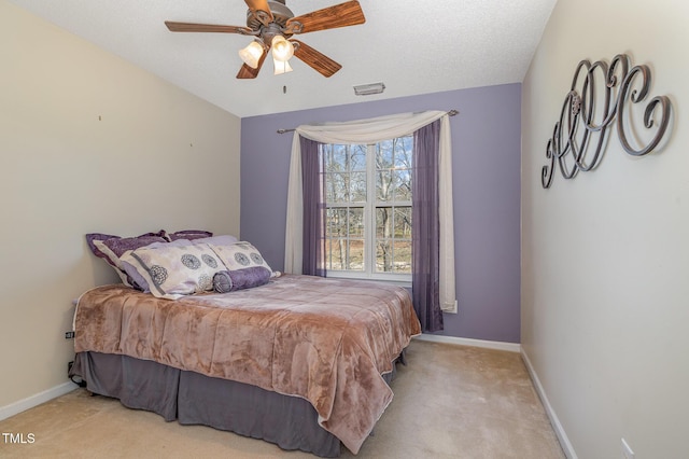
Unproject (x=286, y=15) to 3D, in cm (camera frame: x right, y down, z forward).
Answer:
(-31, -114, 177)

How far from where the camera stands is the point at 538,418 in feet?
6.78

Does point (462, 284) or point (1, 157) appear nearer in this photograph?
point (1, 157)

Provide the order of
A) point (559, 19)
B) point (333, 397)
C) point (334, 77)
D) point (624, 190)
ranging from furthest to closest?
point (334, 77), point (559, 19), point (333, 397), point (624, 190)

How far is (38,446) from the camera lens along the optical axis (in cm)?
180

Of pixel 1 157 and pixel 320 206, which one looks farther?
pixel 320 206

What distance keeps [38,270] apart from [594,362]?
129 inches

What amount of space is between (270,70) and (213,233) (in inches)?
75.6

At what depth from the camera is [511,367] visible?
9.28ft

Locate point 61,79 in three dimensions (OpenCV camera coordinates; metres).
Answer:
(-2.06, -1.09, 2.43)

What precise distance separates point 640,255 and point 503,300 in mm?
2353

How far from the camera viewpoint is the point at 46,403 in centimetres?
226

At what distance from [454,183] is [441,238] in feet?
1.92

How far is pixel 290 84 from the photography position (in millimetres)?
3303

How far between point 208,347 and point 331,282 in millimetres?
1284

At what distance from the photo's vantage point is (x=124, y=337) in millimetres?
2189

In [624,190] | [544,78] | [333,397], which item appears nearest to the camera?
[624,190]

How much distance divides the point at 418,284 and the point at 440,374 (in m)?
0.96

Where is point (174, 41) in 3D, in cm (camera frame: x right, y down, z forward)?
(-130, -144, 256)

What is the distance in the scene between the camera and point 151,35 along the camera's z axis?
2.49 m

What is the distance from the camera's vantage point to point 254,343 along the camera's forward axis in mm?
1833

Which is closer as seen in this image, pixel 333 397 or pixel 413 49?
pixel 333 397

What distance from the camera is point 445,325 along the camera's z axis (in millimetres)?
3445
